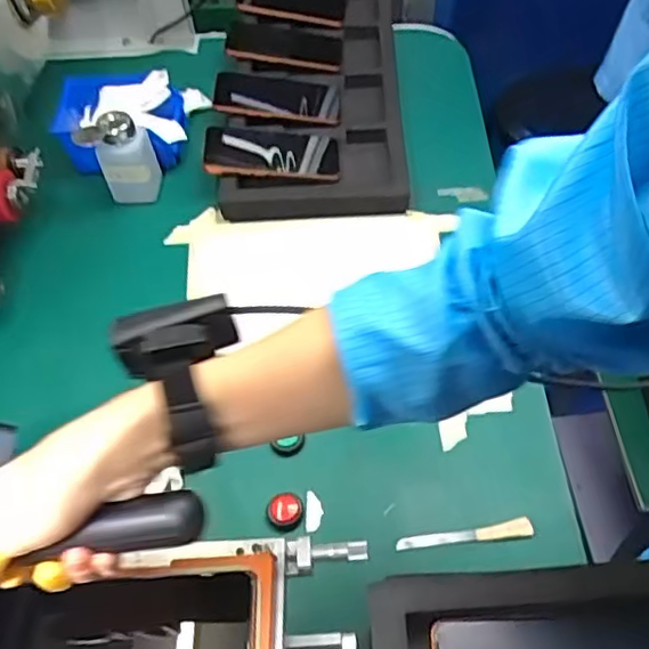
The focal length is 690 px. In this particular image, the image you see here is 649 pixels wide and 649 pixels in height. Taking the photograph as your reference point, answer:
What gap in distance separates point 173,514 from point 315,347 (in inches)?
4.46

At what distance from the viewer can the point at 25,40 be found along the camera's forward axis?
0.814 metres

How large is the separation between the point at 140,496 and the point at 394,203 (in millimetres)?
498

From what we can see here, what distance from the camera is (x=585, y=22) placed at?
1.374m

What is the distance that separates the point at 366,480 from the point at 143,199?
430 mm

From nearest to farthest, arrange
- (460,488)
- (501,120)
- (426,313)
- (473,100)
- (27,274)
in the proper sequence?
1. (426,313)
2. (460,488)
3. (27,274)
4. (473,100)
5. (501,120)

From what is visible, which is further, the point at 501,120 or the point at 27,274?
the point at 501,120

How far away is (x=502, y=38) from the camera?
53.05 inches

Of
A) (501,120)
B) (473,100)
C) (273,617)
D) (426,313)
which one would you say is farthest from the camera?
(501,120)

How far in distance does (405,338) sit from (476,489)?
28.6 cm

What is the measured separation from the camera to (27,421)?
2.281ft

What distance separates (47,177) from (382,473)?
51.6 cm

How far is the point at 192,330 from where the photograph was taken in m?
0.373

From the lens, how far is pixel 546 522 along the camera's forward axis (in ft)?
1.835

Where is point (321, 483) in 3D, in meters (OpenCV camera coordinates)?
(-0.001, 0.139, 0.602)

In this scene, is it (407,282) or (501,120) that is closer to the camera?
(407,282)

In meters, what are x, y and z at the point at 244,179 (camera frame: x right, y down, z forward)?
(-0.087, -0.163, 0.789)

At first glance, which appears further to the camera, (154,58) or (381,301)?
(154,58)

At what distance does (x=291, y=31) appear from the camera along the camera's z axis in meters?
0.956

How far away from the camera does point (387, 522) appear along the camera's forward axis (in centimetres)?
57.8

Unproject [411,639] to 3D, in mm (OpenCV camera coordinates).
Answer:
(50, 179, 384)

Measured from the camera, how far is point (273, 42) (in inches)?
36.88

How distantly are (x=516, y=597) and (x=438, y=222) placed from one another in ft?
1.531
